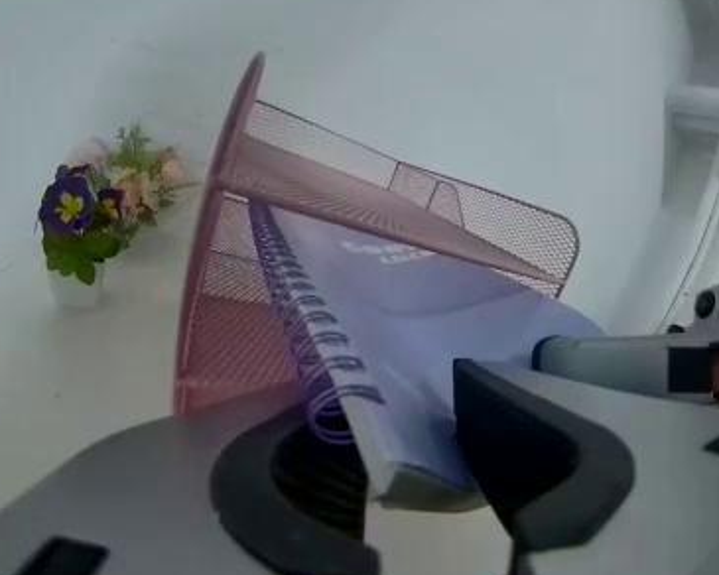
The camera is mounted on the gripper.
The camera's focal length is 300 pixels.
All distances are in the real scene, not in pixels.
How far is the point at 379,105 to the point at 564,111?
About 25.4 in.

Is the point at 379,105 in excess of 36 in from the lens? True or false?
False.

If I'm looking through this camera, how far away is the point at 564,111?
About 26.7 in.

